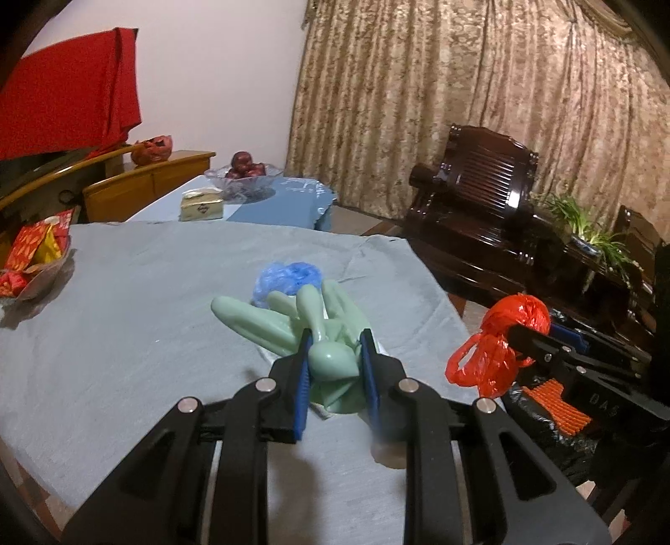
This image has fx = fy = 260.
I want to know how far the pale green rubber glove located at (323, 331) is from the camera. Tell me briefly.
0.12 m, roughly.
Along the viewing direction, how far away is the grey-blue tablecloth located at (126, 319)? Tell me briefly.
The camera is 0.29 m from the grey-blue tablecloth located at (126, 319).
Is the spot at pixel (432, 265) set back farther from the camera than the spot at pixel (382, 55)? True or false?
False.
The spot at pixel (501, 237) vs the spot at pixel (254, 73), which is nearer the lens? Tell me briefly.
Looks like the spot at pixel (501, 237).
Not the pixel distance, the real one: how far is the spot at pixel (432, 265) from the pale green rubber glove located at (323, 331)? Tell me briefly.
Around 1.35 m, point to point.
